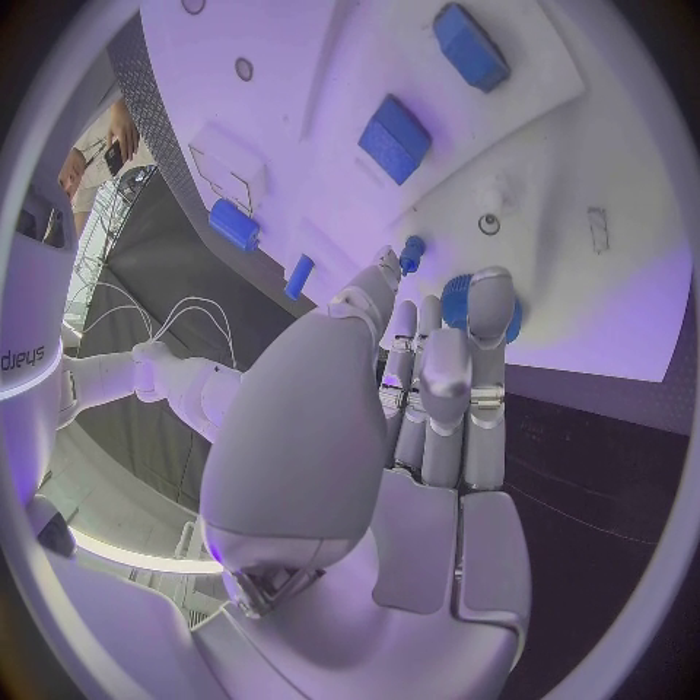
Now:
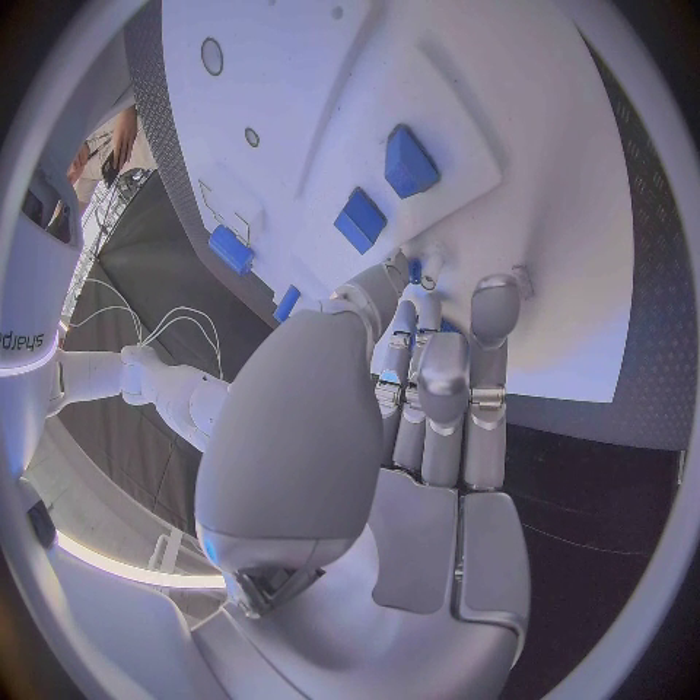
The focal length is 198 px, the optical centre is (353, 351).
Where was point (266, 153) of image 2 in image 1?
[262, 86]
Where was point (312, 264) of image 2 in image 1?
[326, 224]
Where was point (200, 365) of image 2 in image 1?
[213, 354]
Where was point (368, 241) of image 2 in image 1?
[410, 163]
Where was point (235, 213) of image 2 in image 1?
[231, 173]
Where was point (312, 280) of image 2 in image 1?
[327, 244]
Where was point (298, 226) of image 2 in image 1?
[307, 176]
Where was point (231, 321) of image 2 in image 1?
[243, 307]
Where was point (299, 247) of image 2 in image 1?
[310, 204]
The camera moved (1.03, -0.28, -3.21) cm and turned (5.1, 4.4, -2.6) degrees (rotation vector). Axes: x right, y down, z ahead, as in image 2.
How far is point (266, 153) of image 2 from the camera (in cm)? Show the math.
Same point in image 1: (262, 86)
Lens distortion: too large to triangulate
Depth by eye ≈ 9.7 cm
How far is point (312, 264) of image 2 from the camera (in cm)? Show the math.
Same point in image 1: (326, 224)
Lens distortion: too large to triangulate
Depth by eye ≈ 18.8 cm
